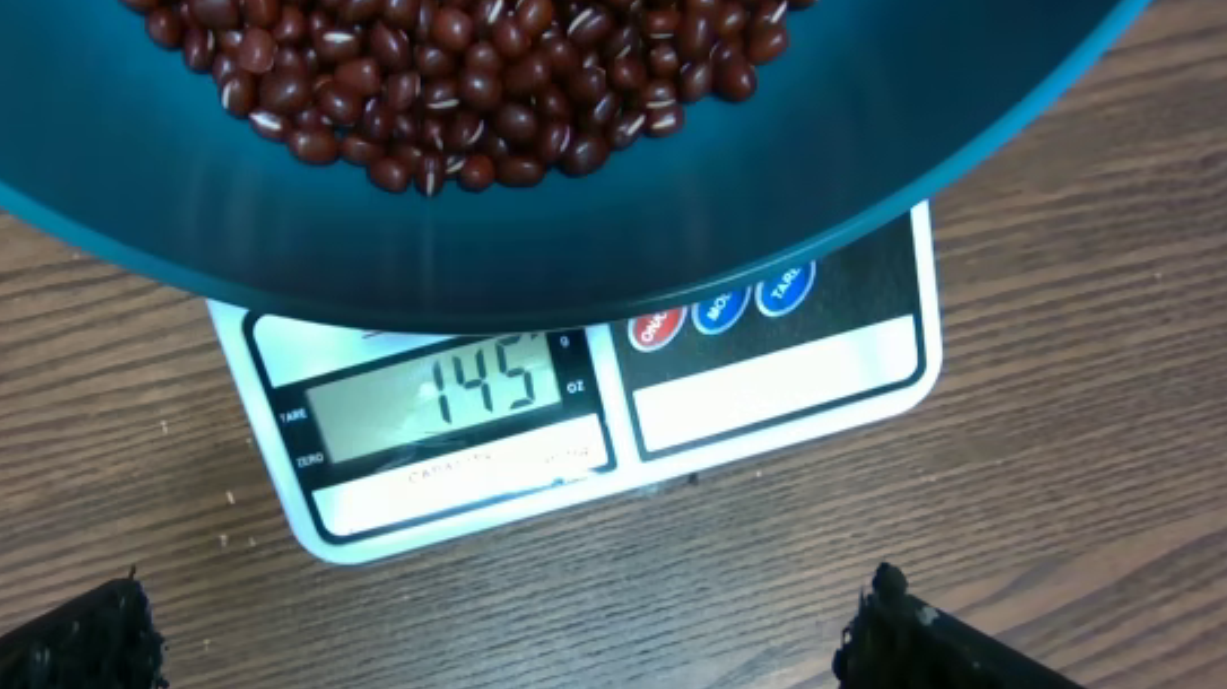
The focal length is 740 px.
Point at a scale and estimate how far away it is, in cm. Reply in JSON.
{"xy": [437, 434], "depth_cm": 16.1}
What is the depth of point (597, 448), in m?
0.17
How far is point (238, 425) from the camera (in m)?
0.17
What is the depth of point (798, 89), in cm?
11.5
